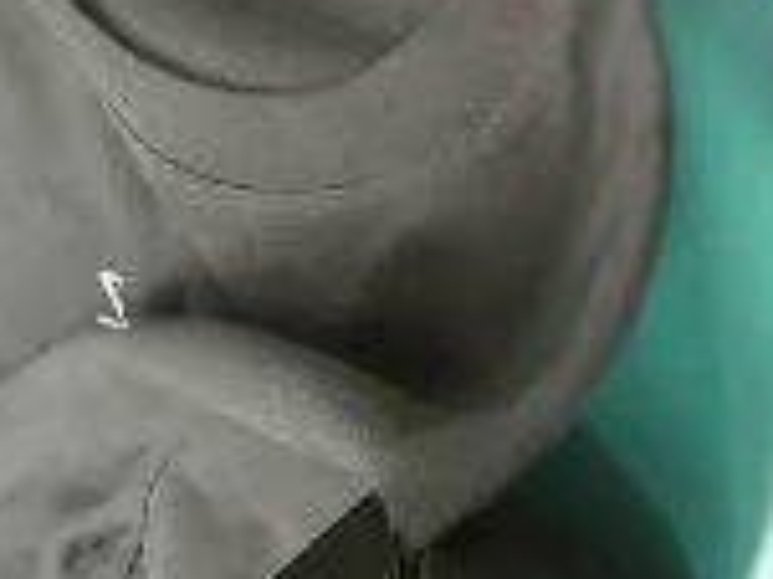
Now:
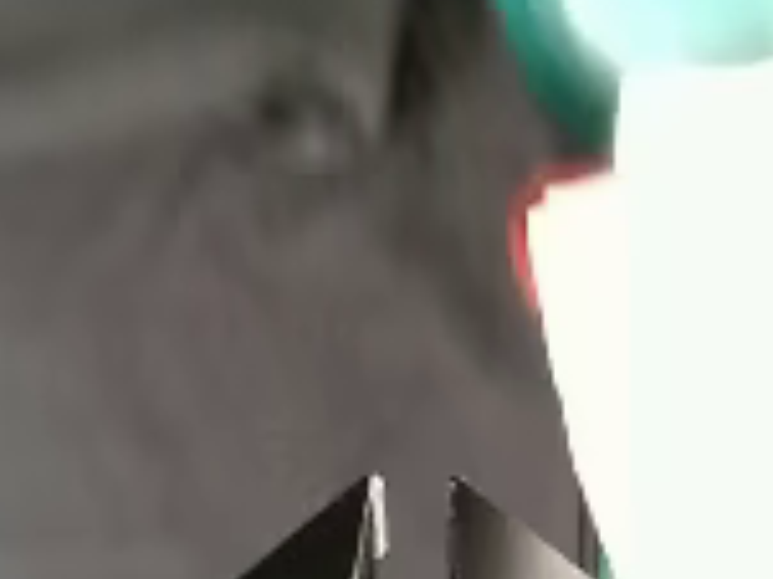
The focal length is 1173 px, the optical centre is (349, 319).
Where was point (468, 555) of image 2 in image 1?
on the gripper
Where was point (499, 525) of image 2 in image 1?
on the gripper
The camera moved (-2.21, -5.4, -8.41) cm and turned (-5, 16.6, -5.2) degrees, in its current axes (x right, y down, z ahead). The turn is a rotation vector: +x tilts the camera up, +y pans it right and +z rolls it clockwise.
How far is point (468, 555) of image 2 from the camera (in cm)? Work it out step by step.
Match in image 1: it moves with the camera, so can't triangulate
Depth by eye ≈ 13.7 cm
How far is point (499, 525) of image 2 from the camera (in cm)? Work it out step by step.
Match in image 1: it moves with the camera, so can't triangulate
Depth by eye ≈ 14.6 cm
